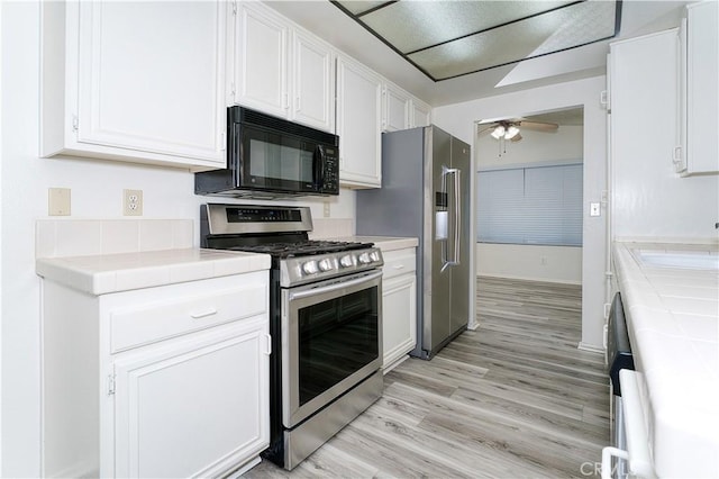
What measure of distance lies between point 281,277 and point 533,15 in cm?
198

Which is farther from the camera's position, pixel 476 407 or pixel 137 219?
pixel 476 407

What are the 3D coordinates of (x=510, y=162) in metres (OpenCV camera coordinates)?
(2.60, -1.32, 6.59)

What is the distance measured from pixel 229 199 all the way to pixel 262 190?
1.01 feet

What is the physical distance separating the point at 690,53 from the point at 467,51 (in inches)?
47.7

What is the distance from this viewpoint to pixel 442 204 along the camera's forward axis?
2.95 meters

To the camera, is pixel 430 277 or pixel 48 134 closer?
pixel 48 134

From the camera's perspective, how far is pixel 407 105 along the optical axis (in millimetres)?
3322

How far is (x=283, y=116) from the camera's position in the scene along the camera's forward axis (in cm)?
209

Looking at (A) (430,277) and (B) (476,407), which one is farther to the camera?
(A) (430,277)

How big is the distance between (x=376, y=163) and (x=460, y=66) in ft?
3.07

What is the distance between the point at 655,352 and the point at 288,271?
1.34 metres

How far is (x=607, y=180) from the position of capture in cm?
269

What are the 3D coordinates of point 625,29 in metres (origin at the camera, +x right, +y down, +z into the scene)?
(1.62, -1.28, 2.34)

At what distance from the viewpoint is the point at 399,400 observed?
2.23 metres

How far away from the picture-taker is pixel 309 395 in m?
1.73

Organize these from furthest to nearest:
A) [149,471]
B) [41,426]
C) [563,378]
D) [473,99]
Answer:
[473,99]
[563,378]
[41,426]
[149,471]

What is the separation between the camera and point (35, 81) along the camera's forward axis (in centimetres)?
147

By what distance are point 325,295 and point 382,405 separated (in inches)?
32.7

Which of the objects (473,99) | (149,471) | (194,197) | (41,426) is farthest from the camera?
(473,99)

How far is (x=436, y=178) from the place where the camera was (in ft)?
9.30

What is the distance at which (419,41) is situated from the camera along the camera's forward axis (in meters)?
2.43

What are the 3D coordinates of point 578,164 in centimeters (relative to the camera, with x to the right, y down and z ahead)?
(338, -116, 593)
